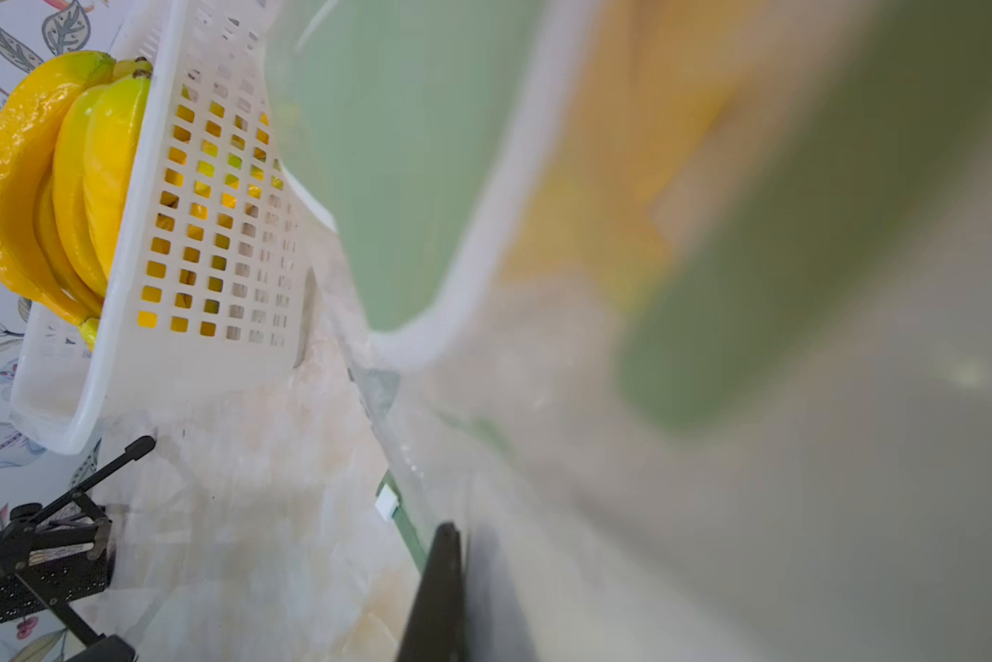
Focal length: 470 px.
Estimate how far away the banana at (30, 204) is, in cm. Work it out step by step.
Physical span ≈ 16.0 cm
Endpoints: (24, 296), (41, 64)
Apparent span = √((41 - 24)² + (296 - 64)²) = 233 px
Depth = focal length × physical span / apparent span = 470 × 16.0 / 233 = 32.3 cm
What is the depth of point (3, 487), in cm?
56.6
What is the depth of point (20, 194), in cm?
32.4
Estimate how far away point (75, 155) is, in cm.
29.4
